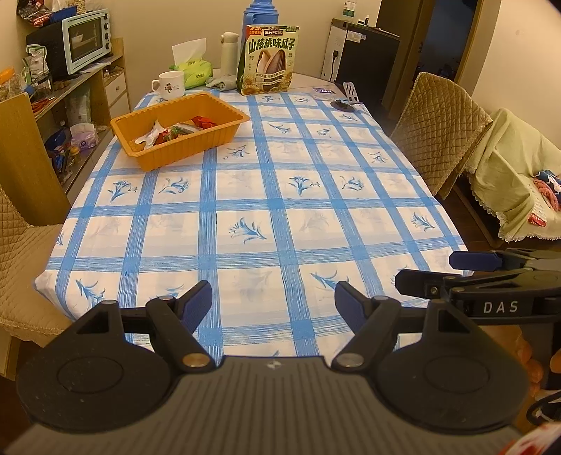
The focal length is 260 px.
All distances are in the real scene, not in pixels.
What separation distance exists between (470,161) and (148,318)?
7.473 ft

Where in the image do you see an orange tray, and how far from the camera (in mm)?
(210, 138), 519 mm

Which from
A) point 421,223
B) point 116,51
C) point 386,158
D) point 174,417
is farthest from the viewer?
point 116,51

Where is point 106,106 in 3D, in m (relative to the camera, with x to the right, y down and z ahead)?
(-0.927, -0.646, 1.062)

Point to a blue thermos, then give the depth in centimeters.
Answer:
[261,14], 66.0 centimeters

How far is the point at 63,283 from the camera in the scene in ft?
0.96

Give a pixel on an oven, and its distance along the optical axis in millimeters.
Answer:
(86,38), 780 millimeters

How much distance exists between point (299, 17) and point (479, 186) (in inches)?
69.94

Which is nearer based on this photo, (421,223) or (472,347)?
(472,347)

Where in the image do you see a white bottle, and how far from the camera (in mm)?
[229, 52], 842 mm

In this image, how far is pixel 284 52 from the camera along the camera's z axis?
2.366 ft

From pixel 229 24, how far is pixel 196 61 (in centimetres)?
62.8

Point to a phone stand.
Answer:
(345, 101)

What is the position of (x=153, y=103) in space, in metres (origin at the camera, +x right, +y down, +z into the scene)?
(-0.401, -0.392, 0.695)

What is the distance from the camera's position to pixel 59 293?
11.04 inches

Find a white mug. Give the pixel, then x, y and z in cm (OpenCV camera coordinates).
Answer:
(172, 84), at (-33.2, -44.2, 67.1)

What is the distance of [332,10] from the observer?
1.07m

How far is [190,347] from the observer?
2.54 inches

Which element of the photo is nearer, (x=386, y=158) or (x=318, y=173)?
(x=318, y=173)

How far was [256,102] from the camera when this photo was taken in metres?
0.75

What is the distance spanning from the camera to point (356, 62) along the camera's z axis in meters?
1.08

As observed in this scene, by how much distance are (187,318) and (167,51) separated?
163.1 cm

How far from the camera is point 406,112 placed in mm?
1059
